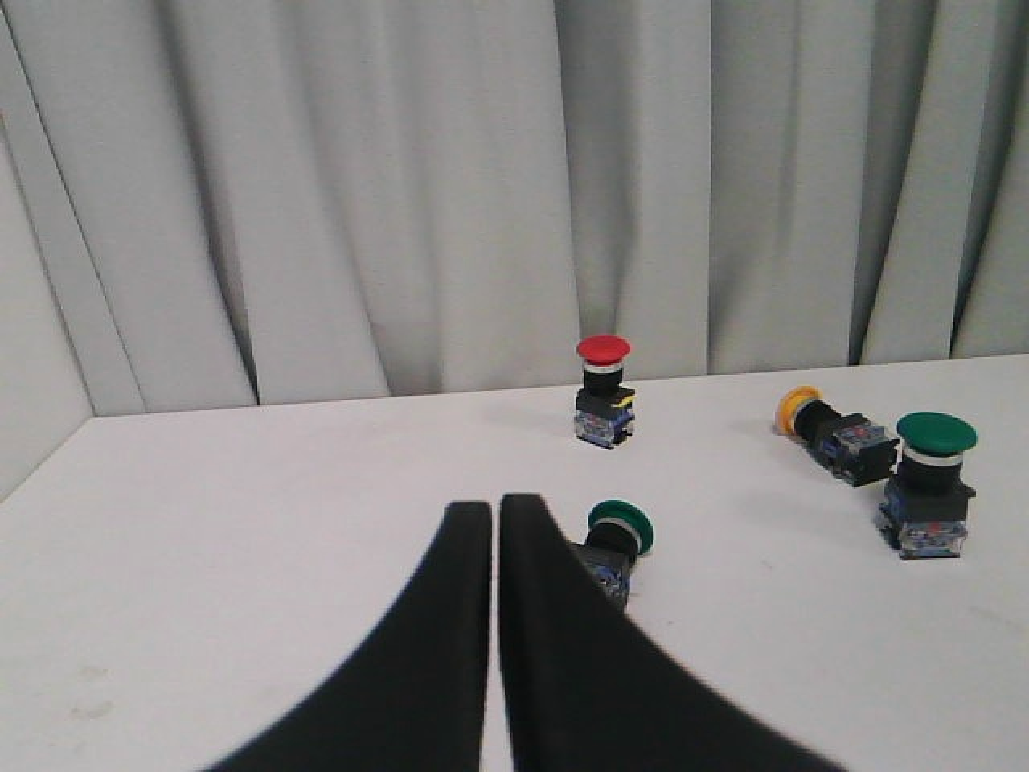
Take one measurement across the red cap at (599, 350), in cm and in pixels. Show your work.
Real size ~ 3.6 cm
Edges: (578, 350), (629, 350)
Size in the image = 629 - 578 = 51 px
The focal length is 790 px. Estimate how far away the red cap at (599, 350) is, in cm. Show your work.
Depth = focal length * real size / size in the image = 790 * 3.6 / 51 = 55.8 cm
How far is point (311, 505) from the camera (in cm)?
53.3
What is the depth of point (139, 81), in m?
0.571
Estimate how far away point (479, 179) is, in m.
0.596
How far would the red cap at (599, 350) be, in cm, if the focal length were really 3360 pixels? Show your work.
Depth = focal length * real size / size in the image = 3360 * 3.6 / 51 = 237.2 cm
